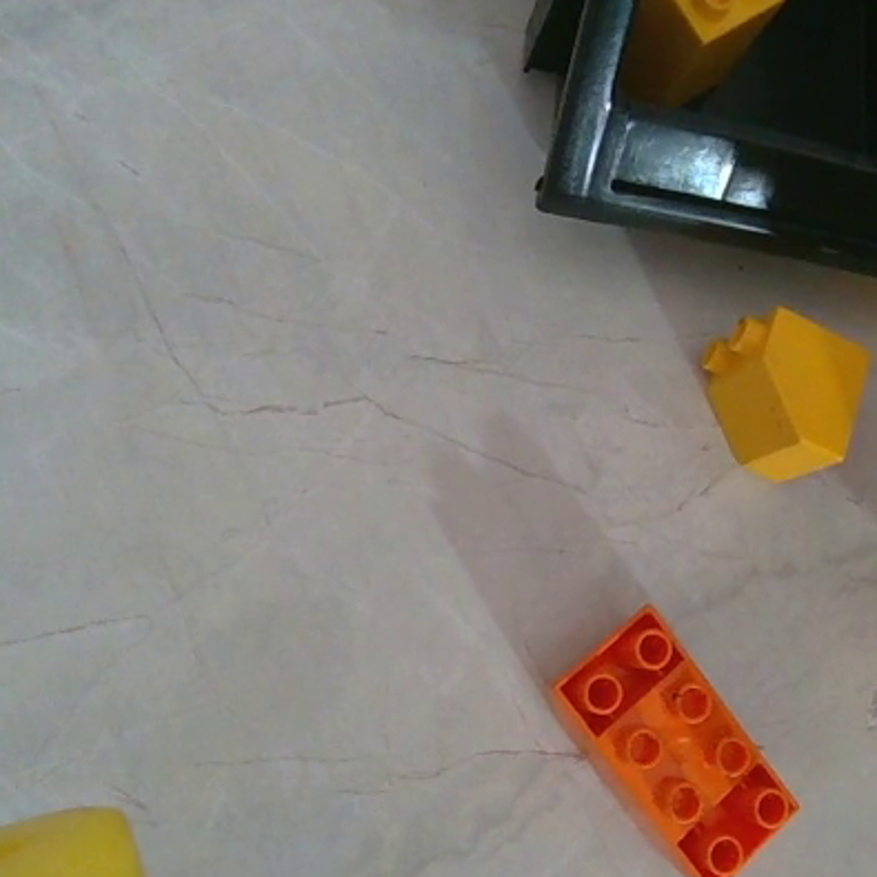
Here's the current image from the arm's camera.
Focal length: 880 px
To tow the yellow lego at (789, 380) closer to the centre of the photo, which side of it should the rope be tied to, left or right?
(1) right
(2) left
=> 2
Packing a shelf left to right in the order shown in the photo, does the yellow lego at (789, 380) go in after or before the orange lego at (640, 709)?
(1) after
(2) before
=> 1
Would turning the camera left reduce the error in centring the yellow brick at (691, 32)?
(1) no
(2) yes
=> 1
Swinging the camera left or right: which one points it more away from the orange lego at (640, 709)?
(1) left
(2) right
=> 1
